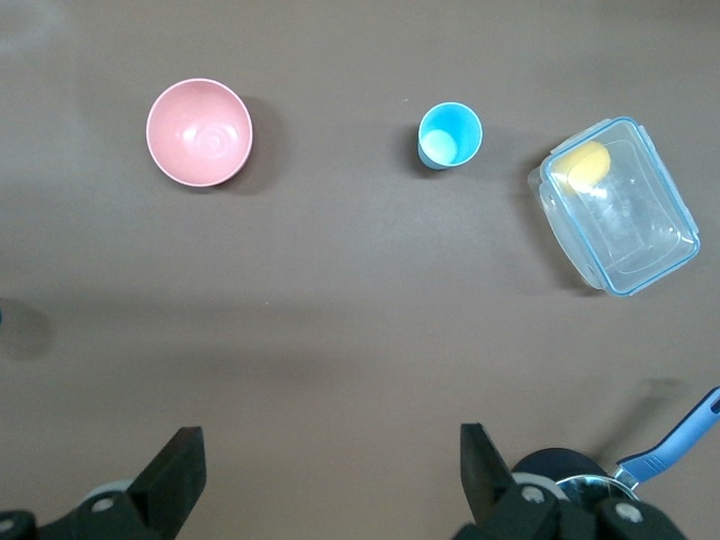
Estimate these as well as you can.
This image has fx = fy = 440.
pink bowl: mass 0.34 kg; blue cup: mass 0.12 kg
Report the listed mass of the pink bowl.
The listed mass of the pink bowl is 0.34 kg.
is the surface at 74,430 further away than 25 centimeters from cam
yes
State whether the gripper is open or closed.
The gripper is open.
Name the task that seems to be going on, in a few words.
Handling kitchen items on a surface
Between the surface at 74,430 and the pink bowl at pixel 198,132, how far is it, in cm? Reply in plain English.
roughly 45.8 centimeters
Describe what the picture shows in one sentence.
A top-down view of a grey-brown surface shows a pink bowl, a blue cup, a clear lidded container with something yellow inside, and a blue-handled utensil or pan partly hidden by dark gripper fingers.
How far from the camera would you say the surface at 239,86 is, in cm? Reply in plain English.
Its depth is about 59.0 centimeters.
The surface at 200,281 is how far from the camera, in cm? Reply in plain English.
That's 60.6 centimeters.
